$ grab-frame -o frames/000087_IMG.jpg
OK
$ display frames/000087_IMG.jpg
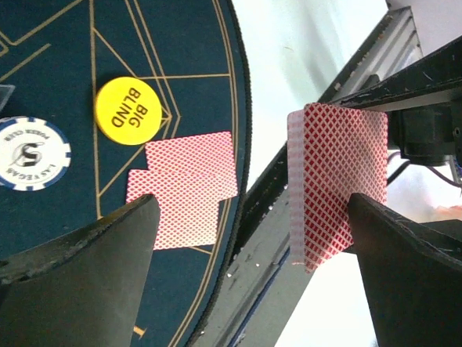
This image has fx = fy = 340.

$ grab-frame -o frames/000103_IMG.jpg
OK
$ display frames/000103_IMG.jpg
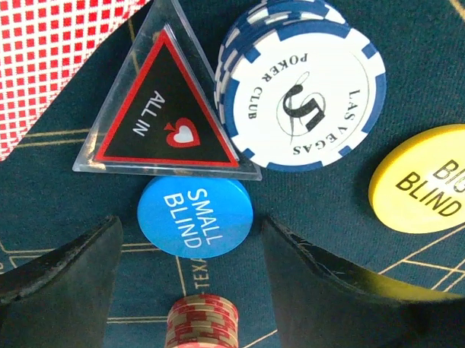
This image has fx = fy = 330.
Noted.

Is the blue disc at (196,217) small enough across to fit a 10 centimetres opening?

yes

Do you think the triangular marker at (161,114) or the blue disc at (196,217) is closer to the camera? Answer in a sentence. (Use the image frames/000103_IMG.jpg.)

The triangular marker is closer.

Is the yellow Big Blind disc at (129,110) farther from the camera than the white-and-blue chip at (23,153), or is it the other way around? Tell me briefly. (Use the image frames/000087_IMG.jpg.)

Farther: the yellow Big Blind disc

